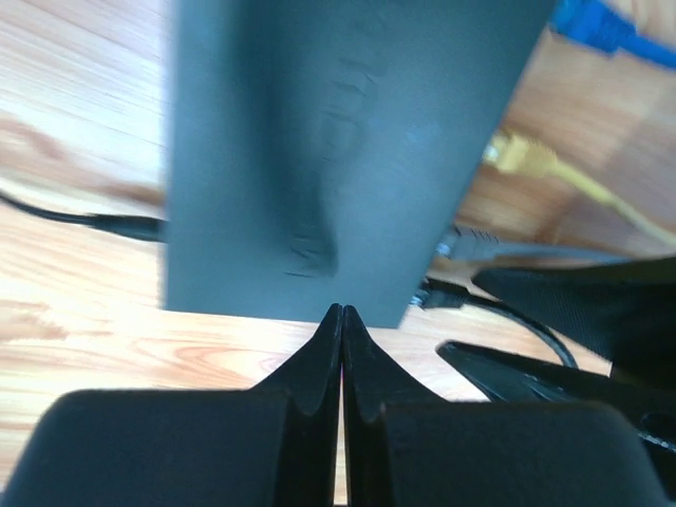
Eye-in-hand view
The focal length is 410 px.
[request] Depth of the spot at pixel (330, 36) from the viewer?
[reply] 10.5 centimetres
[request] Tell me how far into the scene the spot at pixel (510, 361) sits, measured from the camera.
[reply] 15.6 centimetres
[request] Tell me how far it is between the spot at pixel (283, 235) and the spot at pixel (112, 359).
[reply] 12.9 centimetres
